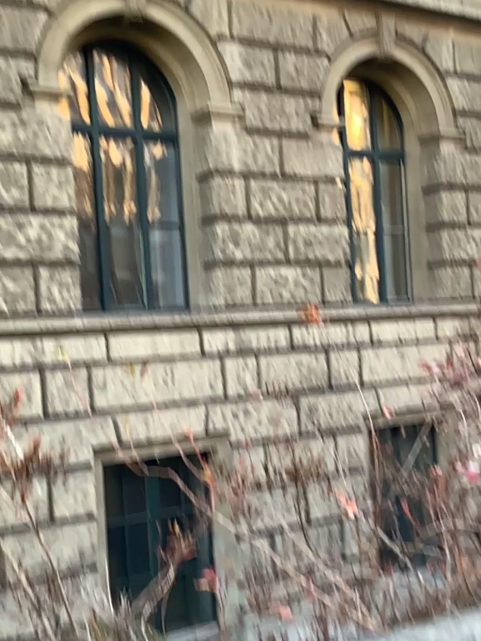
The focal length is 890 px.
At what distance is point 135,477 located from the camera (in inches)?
86.6

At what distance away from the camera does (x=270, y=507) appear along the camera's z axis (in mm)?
2341

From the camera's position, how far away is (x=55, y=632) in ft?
7.40

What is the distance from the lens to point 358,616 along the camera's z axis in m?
2.17

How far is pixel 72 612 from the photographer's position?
227cm

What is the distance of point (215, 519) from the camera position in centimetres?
217

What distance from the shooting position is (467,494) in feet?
9.30

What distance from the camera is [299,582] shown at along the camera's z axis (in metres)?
2.26

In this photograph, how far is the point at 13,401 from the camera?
6.31 ft
